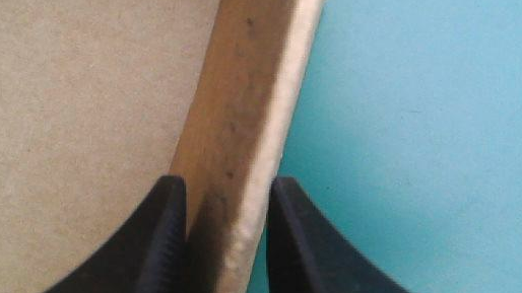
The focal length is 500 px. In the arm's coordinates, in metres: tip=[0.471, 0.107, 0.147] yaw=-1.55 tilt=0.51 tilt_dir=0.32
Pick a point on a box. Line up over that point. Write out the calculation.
Box: at (106, 32)
Where the gripper would land: (226, 212)
Error right in the picture ≈ -0.061 m
Error up in the picture ≈ 0.060 m
Picture right, in the arm's axes = (cos(yaw), sin(yaw)) = (cos(-1.55), sin(-1.55)) = (0.021, -1.000)
Picture up, in the arm's axes = (-sin(yaw), cos(yaw)) = (1.000, 0.021)
Move = error right × picture right + error up × picture up = -0.061 × (0.021, -1.000) + 0.060 × (1.000, 0.021) = (0.059, 0.062) m
Target = tip + move = (0.471, 0.107) + (0.059, 0.062) = (0.530, 0.169) m
Length of the move = √(0.059² + 0.062²) = 0.086 m
Lined up before the move (within 0.02 m)? 0.086 ≥ 0.02, so no
